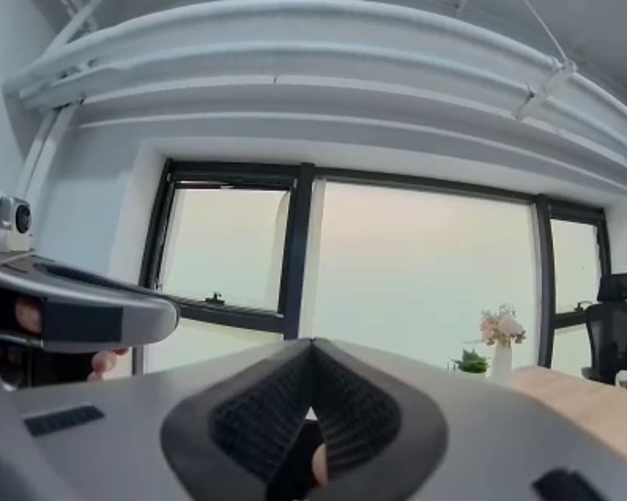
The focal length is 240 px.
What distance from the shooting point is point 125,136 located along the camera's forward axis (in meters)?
1.116

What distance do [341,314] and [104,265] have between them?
4.261ft

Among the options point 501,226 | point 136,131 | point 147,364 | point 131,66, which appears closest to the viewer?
point 131,66

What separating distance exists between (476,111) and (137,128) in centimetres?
194.1

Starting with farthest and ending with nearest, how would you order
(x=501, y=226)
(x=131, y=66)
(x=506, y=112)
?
1. (x=501, y=226)
2. (x=506, y=112)
3. (x=131, y=66)

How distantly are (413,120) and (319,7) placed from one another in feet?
2.461

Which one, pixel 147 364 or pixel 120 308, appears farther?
pixel 147 364

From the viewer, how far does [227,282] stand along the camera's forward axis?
136.1cm

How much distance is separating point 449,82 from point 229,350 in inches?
68.79

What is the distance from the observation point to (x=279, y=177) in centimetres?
136.2

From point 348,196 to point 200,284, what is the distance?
1046 millimetres

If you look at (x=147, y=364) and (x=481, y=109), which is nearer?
(x=481, y=109)

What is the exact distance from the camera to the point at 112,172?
42.70 inches

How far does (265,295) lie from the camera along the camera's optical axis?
1.348m

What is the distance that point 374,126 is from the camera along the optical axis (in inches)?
43.19

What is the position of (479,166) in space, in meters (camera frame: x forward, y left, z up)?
(1.123, -0.937, 0.455)

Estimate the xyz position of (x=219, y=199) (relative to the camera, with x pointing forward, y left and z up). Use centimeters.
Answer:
(140.8, 58.7, 31.3)

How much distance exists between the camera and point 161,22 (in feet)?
1.946

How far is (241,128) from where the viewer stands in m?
1.101

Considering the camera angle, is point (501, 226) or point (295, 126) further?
point (501, 226)

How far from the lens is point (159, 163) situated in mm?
1311

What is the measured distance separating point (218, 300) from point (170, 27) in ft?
4.491

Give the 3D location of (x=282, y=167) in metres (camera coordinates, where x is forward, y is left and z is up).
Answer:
(1.373, 0.187, 0.497)
